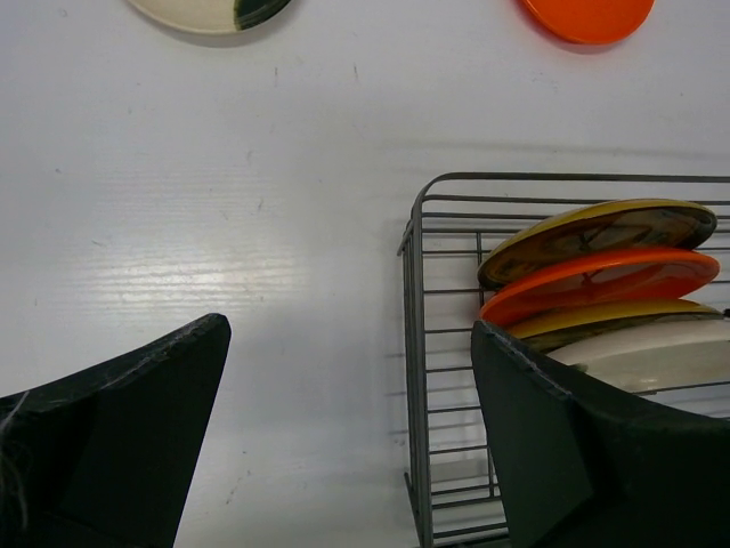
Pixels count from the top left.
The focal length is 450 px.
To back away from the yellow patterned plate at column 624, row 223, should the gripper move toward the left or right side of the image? left
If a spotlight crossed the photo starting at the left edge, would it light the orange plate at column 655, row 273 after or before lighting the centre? after
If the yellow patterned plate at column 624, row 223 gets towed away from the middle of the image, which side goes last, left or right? left
